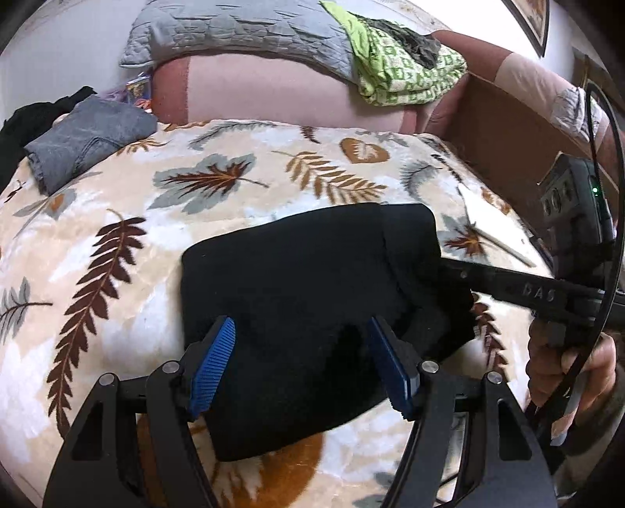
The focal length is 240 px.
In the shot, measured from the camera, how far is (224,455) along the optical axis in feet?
0.33

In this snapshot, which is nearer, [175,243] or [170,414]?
[170,414]

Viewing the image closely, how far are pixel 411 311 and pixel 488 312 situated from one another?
17.3 centimetres

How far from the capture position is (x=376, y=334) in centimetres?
10.2

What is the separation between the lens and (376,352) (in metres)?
0.10

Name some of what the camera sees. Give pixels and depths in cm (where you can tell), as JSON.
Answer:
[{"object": "black pants", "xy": [304, 281], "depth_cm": 15.5}, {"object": "black garment", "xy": [31, 117]}, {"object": "brown headboard", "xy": [504, 133]}, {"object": "leaf-patterned blanket", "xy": [234, 183], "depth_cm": 29.2}, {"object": "grey pillow", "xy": [242, 31]}]

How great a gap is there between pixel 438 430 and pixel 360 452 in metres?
0.11

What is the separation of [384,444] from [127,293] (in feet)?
0.75

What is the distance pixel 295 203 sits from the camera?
0.28 meters

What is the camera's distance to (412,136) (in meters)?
0.65

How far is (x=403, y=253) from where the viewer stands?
164 millimetres

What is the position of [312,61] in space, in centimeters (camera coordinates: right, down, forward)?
(3.2, -48.9, 46.2)

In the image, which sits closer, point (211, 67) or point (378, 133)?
point (211, 67)

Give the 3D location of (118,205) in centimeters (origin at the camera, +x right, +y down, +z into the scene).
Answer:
(-21.6, -5.9, 22.2)

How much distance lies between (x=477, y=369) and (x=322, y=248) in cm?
19.8

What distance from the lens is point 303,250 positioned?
167 mm

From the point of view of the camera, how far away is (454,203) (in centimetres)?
39.1

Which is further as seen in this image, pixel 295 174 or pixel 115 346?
pixel 295 174
